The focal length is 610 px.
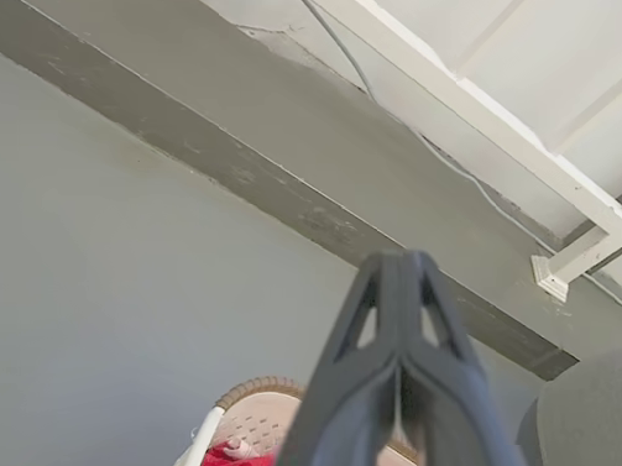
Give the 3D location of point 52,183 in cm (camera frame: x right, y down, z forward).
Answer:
(-25.9, -5.0, 63.7)

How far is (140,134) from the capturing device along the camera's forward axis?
74.1 cm

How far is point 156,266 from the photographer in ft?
2.128

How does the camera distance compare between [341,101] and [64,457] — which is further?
[341,101]

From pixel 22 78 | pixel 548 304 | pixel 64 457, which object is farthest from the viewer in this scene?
pixel 548 304

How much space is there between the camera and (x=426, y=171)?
0.974 meters

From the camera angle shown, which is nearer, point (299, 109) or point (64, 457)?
point (64, 457)

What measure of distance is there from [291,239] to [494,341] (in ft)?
1.171

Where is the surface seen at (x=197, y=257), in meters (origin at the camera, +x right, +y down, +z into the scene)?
(-0.125, 0.027, 0.686)

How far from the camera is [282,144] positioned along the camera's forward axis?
0.785 metres

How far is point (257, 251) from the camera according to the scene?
745 mm

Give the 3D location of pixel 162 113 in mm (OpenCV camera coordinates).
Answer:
(-170, -139, 720)

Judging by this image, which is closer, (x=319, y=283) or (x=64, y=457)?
(x=64, y=457)

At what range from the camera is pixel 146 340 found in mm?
591

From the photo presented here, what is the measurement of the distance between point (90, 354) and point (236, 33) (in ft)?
1.716

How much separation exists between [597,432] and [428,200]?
0.423 meters

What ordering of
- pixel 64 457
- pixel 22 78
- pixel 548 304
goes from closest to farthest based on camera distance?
1. pixel 64 457
2. pixel 22 78
3. pixel 548 304

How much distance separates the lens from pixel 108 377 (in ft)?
1.793

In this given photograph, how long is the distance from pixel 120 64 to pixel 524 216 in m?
0.740

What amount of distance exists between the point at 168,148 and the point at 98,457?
37.6 centimetres

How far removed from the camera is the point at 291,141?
79.6cm

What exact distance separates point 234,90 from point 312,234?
0.689 ft

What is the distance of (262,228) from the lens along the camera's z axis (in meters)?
0.775
